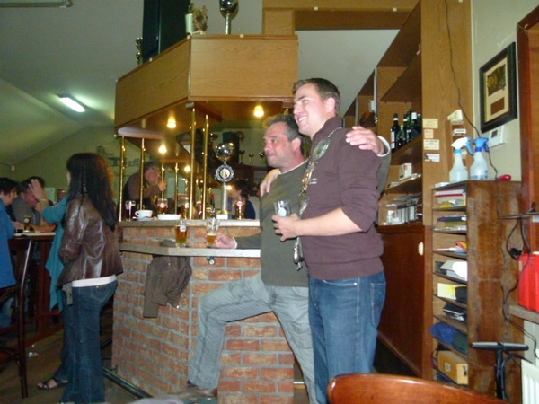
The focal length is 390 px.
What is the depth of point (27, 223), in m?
3.312
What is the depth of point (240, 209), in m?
2.325
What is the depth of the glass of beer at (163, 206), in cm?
258.0
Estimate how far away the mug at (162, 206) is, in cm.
258.0
